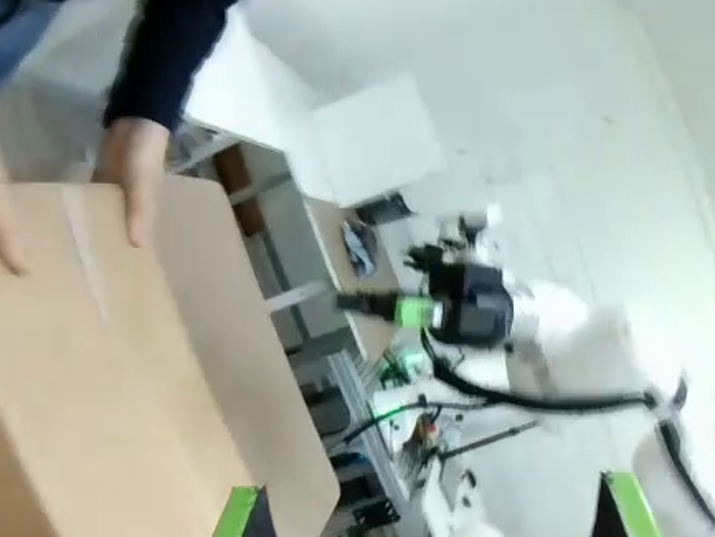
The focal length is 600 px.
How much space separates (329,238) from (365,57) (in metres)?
1.57

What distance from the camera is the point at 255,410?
0.83 metres

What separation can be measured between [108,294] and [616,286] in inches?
127.78

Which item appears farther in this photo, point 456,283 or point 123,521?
point 456,283

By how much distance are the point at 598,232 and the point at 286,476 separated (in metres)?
2.84

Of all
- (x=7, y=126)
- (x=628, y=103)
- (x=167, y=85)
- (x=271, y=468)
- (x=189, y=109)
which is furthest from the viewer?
(x=628, y=103)

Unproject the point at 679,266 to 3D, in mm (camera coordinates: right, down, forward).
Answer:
(1856, -32, 3121)

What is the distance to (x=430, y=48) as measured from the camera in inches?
130.44

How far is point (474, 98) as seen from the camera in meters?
3.30

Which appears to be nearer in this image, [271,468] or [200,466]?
[200,466]

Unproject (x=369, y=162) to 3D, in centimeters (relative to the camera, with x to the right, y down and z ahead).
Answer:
(4.2, -40.0, 224.0)

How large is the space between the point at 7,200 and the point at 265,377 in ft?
2.02

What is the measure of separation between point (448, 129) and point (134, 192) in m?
3.02

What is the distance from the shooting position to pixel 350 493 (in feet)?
7.81

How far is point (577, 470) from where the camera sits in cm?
329.6

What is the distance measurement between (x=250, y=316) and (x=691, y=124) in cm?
293.4

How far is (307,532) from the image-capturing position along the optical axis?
2.714 ft

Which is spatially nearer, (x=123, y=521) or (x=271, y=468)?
(x=123, y=521)

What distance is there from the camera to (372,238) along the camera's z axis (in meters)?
2.50

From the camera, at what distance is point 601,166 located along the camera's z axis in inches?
125.12

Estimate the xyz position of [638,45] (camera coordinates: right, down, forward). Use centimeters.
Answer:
(160.5, -132.3, 305.6)

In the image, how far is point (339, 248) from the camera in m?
2.12

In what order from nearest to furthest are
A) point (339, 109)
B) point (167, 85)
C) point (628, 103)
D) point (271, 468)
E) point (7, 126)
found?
point (167, 85) < point (271, 468) < point (7, 126) < point (339, 109) < point (628, 103)
